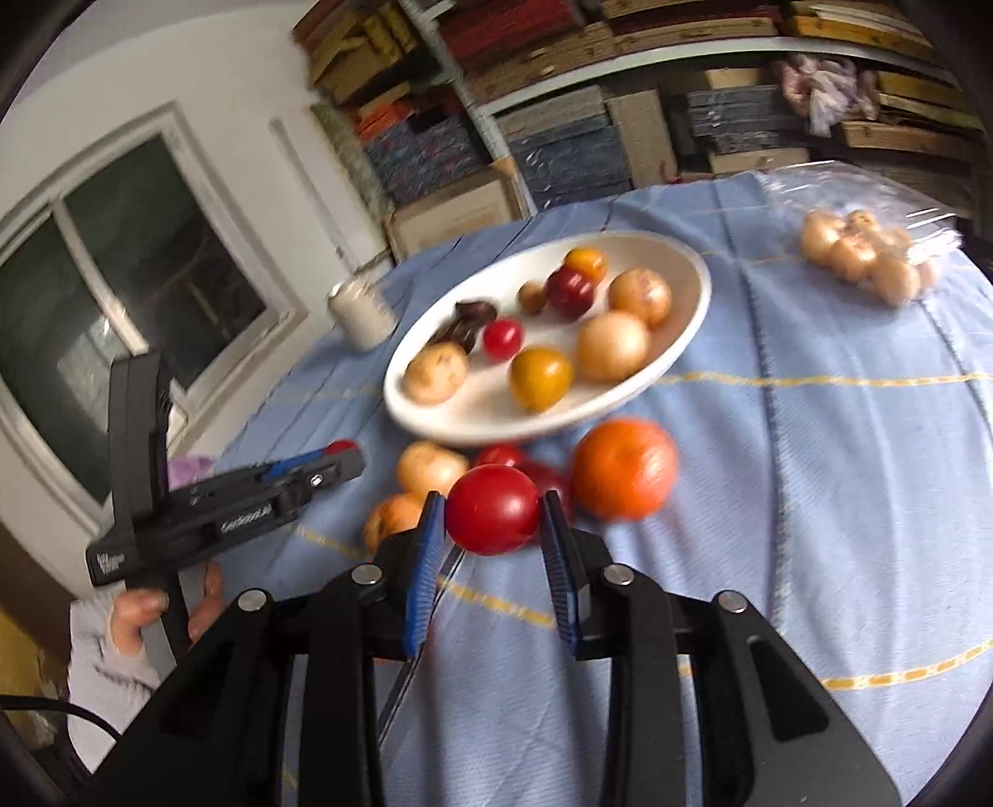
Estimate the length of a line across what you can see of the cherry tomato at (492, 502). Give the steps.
Physical size ~ 3.0 cm
Edge pixels: (492, 464), (492, 554)
Apparent size = 554 - 464 = 90 px
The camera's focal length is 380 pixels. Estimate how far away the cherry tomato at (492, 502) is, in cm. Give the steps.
Depth = focal length * physical size / apparent size = 380 * 3.0 / 90 = 12.7 cm
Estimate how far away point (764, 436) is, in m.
0.15
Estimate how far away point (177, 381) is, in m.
1.02
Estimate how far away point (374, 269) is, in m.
1.57
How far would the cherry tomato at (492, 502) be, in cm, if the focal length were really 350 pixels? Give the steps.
Depth = focal length * physical size / apparent size = 350 * 3.0 / 90 = 11.7 cm
